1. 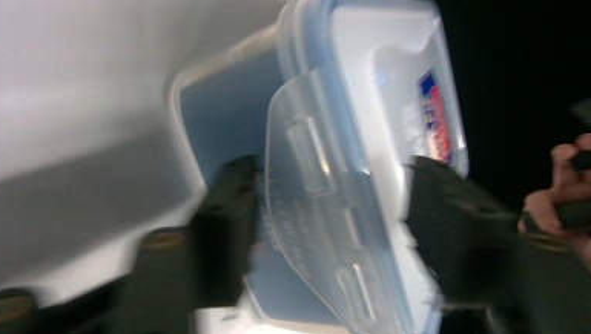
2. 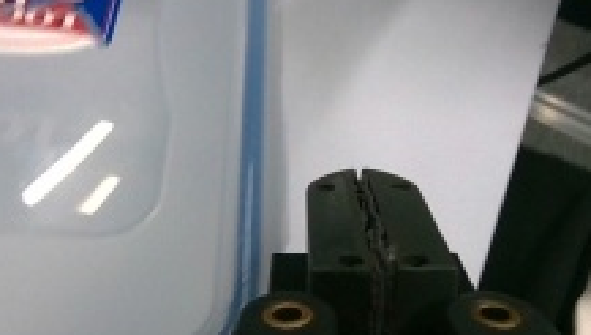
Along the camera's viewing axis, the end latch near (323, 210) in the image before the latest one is 9 centimetres out.
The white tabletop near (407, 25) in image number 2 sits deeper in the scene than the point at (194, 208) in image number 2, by 8 centimetres.
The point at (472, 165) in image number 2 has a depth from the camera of 22 centimetres.
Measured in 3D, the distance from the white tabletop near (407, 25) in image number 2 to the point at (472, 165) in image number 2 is 8 centimetres.
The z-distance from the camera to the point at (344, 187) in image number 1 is 8 centimetres.
